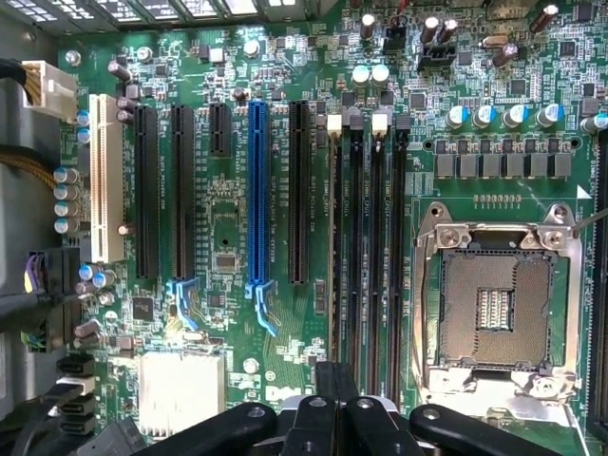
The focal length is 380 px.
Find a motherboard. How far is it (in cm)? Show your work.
Pixel: (357, 185)
Endpoints: (56, 224), (599, 228)
Apparent size = sqrt((599 - 56)^2 + (228 - 224)^2) = 543 px
Real size: about 27.3 cm
Depth = focal length * real size / apparent size = 380 * 27.3 / 543 = 19.1 cm
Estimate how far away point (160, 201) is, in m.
0.20
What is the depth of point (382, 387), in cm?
18.9
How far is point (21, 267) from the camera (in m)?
0.19
